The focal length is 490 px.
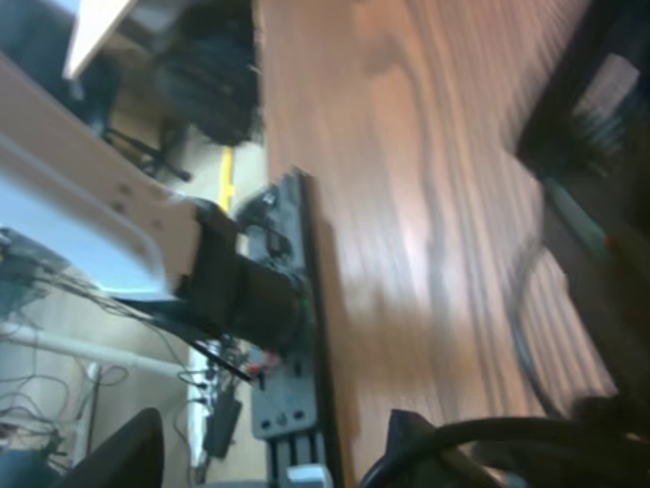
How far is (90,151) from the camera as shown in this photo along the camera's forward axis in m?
0.221

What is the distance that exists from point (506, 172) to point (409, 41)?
0.187 metres

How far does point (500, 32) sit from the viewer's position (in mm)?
399

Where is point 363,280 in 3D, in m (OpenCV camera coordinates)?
(0.030, 0.029, 0.399)

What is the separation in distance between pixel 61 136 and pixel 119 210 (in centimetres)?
4.6

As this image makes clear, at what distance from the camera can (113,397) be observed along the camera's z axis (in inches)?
81.63

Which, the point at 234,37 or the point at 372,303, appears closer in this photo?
the point at 372,303

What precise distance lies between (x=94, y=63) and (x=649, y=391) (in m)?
2.436

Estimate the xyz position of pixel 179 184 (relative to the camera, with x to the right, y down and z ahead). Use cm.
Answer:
(-68.6, -27.8, 227.5)

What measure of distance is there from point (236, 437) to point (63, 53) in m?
2.224

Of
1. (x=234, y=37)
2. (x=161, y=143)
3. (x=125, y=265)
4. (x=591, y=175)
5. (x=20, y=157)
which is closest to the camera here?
(x=591, y=175)

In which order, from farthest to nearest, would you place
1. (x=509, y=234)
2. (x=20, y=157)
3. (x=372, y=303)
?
(x=372, y=303)
(x=509, y=234)
(x=20, y=157)

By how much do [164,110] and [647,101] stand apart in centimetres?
266.2

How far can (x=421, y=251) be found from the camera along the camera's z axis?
373 mm

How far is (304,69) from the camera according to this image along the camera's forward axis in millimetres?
572

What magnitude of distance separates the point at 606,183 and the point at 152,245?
0.216m

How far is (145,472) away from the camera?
0.077 m

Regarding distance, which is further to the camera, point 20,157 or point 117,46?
point 117,46

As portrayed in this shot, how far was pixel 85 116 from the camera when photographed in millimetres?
2093

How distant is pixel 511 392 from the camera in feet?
0.971

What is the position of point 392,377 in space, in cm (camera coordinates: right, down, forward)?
(4.7, 9.4, 35.0)

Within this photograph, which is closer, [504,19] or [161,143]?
[504,19]

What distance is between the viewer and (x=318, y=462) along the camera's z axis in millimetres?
338
